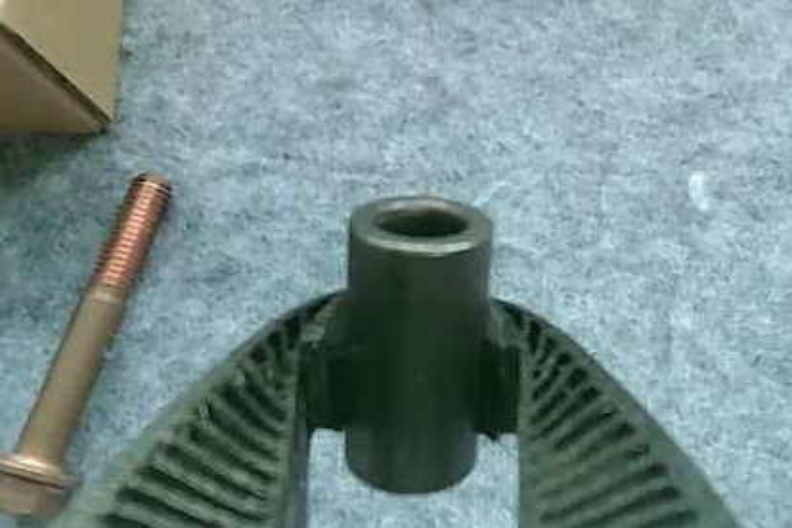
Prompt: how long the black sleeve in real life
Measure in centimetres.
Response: I'd put the black sleeve at 3.8 centimetres.

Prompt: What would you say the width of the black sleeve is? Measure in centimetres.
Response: It's about 2.1 centimetres across.

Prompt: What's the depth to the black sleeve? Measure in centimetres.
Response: Approximately 10.7 centimetres.

